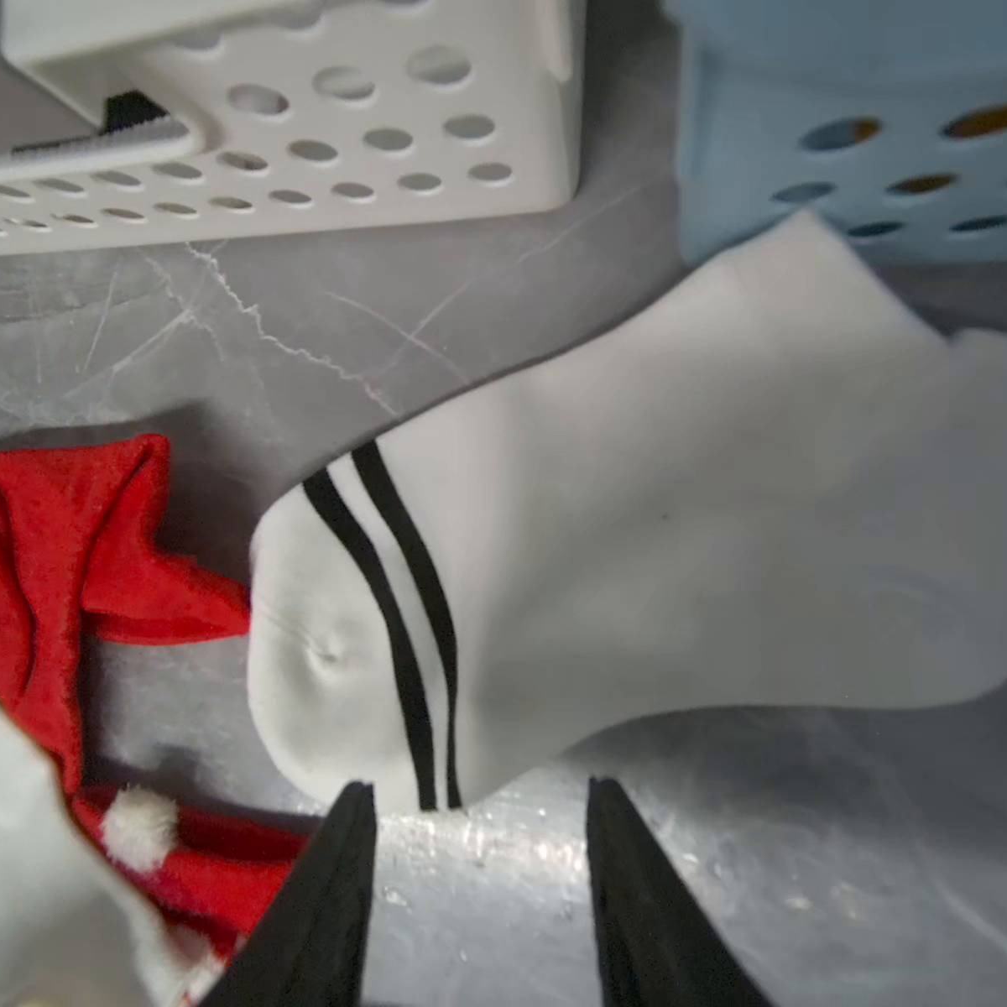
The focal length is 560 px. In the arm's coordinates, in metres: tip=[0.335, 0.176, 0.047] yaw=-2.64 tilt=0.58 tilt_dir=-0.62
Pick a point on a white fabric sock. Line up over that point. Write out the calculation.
White fabric sock: at (749, 505)
Spot straight below the gripper: (510, 734)
Error right in the picture ~ 0.051 m
Error up in the picture ~ 0.049 m
Picture right, in the arm's axes = (cos(yaw), sin(yaw)) = (cos(-2.64), sin(-2.64)) = (-0.877, -0.481)
Picture up, in the arm's axes = (-sin(yaw), cos(yaw)) = (0.481, -0.877)
Move = error right * picture right + error up * picture up = 0.051 * (-0.877, -0.481) + 0.049 * (0.481, -0.877) = (-0.021, -0.068) m
Target = tip + move = (0.335, 0.176) + (-0.021, -0.068) = (0.314, 0.108) m
Distance to move = sqrt((-0.021)**2 + (-0.068)**2) = 0.071 m
Lined up to begin with (within 0.02 m)? 0.071 >= 0.02, so no
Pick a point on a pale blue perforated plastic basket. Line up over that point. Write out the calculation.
Pale blue perforated plastic basket: at (1001, 127)
Spot straight below the gripper: (510, 734)
Error right in the picture ~ 0.067 m
Error up in the picture ~ 0.087 m
Picture right, in the arm's axes = (cos(yaw), sin(yaw)) = (cos(-2.64), sin(-2.64)) = (-0.877, -0.481)
Picture up, in the arm's axes = (-sin(yaw), cos(yaw)) = (0.481, -0.877)
Move = error right * picture right + error up * picture up = 0.067 * (-0.877, -0.481) + 0.087 * (0.481, -0.877) = (-0.017, -0.109) m
Target = tip + move = (0.335, 0.176) + (-0.017, -0.109) = (0.318, 0.067) m
Distance to move = sqrt((-0.017)**2 + (-0.109)**2) = 0.110 m
Lined up to begin with (within 0.02 m)? 0.110 >= 0.02, so no
